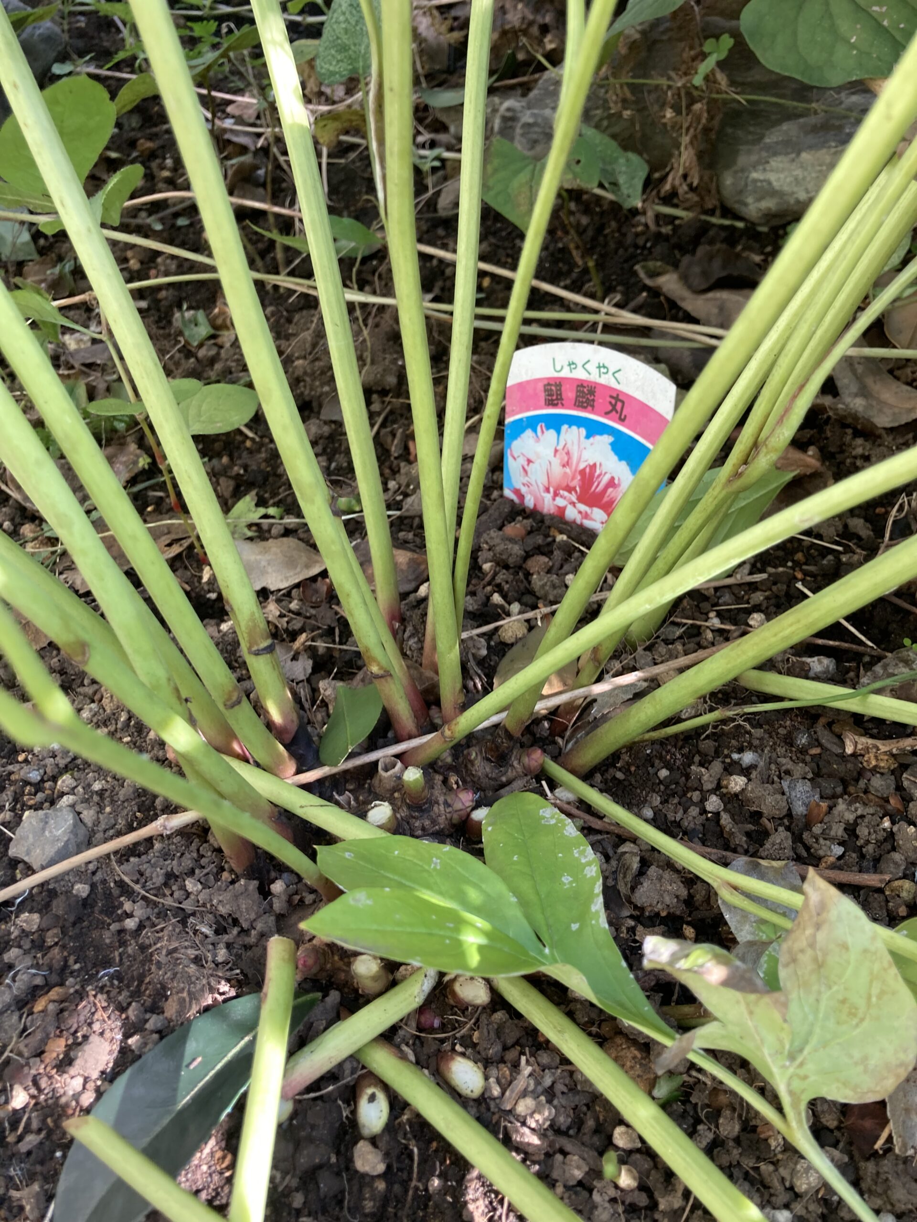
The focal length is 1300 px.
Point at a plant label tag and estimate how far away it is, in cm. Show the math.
Pixel: (580, 426)
Opposite edges: (540, 512), (614, 351)
Apparent size = sqrt((614 - 540)**2 + (512 - 351)**2) = 177 px
Real size ~ 6.5 cm
Depth = focal length * real size / apparent size = 1300 * 6.5 / 177 = 47.7 cm
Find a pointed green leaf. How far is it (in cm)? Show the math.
Pixel: (422, 934)
Opposite edges: (322, 909), (542, 961)
Apparent size = sqrt((542 - 322)**2 + (961 - 909)**2) = 226 px
Real size ~ 5.6 cm
Depth = focal length * real size / apparent size = 1300 * 5.6 / 226 = 32.2 cm
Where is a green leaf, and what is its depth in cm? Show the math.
Pixel: (562, 901)
Opposite edges: (504, 798), (638, 1026)
Apparent size = sqrt((638 - 504)**2 + (1026 - 798)**2) = 264 px
Real size ~ 7.4 cm
Depth = focal length * real size / apparent size = 1300 * 7.4 / 264 = 36.4 cm
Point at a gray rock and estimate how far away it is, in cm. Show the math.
Pixel: (49, 837)
Opposite edges: (9, 852), (83, 826)
Apparent size = sqrt((83 - 9)**2 + (852 - 826)**2) = 78 px
Real size ~ 2.5 cm
Depth = focal length * real size / apparent size = 1300 * 2.5 / 78 = 41.7 cm
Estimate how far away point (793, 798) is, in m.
0.44
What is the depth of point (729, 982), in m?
0.30
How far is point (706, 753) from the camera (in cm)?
44.6
